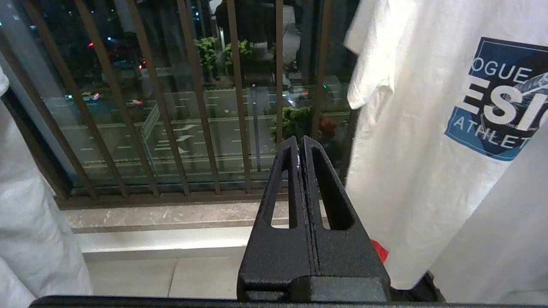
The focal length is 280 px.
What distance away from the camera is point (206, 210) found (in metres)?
1.186

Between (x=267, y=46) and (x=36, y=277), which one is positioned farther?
(x=267, y=46)

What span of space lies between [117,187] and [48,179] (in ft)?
0.817

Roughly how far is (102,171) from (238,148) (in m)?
0.573

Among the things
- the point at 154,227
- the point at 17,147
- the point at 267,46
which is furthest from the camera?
the point at 154,227

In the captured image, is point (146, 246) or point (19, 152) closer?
point (19, 152)

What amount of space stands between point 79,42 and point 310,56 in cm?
68.6

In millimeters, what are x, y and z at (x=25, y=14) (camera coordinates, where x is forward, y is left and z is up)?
(771, 686, 397)

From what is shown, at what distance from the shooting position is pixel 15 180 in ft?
1.805

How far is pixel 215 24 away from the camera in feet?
2.594

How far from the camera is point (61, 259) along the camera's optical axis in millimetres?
655

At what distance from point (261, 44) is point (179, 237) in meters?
0.886

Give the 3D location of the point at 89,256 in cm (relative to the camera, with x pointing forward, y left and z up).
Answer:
(127.6, 84.6, -46.0)

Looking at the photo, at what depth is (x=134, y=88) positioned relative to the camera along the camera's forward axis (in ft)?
2.988

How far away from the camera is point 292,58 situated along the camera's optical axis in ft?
2.846

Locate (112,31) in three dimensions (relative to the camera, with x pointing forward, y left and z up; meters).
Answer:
(0.793, 0.460, 0.361)

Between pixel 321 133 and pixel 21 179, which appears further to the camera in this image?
pixel 321 133

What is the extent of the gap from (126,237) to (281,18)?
42.84 inches

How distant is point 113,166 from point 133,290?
554mm

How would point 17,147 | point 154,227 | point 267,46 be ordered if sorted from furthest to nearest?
point 154,227 > point 267,46 > point 17,147

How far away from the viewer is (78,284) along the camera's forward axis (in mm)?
719

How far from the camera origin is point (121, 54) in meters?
0.835

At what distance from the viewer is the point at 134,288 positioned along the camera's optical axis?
3.987 feet
